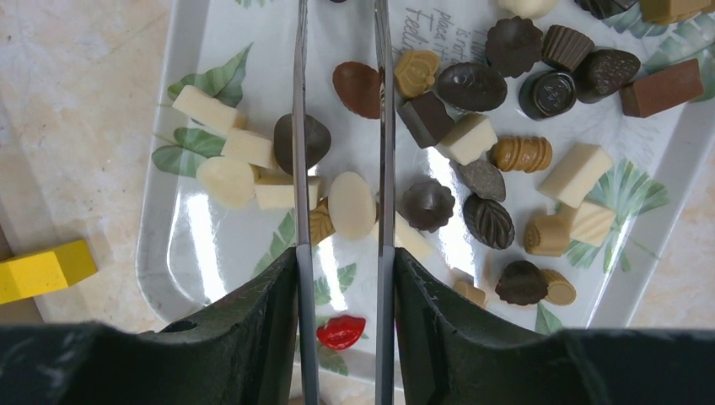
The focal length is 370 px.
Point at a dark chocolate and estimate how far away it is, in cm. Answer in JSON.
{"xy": [427, 121], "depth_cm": 19.0}
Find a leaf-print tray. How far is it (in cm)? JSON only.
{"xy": [209, 246], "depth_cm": 23.5}
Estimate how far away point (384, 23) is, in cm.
19.0
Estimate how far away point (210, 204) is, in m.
0.229
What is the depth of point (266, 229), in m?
0.231
